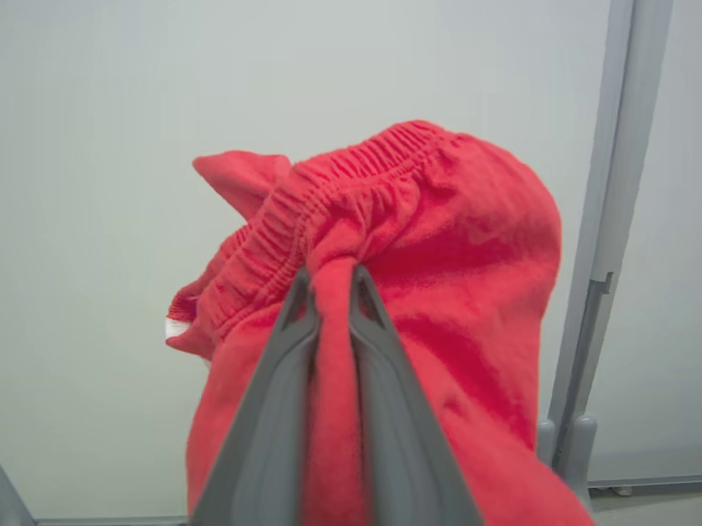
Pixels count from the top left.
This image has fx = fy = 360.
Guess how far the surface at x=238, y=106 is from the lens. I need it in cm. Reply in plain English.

Somewhere near 40.7 cm.

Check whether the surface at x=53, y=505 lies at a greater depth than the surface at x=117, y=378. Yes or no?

yes

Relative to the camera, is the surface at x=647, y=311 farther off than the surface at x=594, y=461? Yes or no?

no

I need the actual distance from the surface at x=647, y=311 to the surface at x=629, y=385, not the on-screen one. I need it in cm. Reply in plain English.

That's roughly 13.5 cm.

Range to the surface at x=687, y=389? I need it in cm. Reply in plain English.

The camera is 58.5 cm from the surface at x=687, y=389.

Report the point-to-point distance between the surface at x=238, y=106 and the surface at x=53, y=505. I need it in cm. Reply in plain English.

78.8 cm

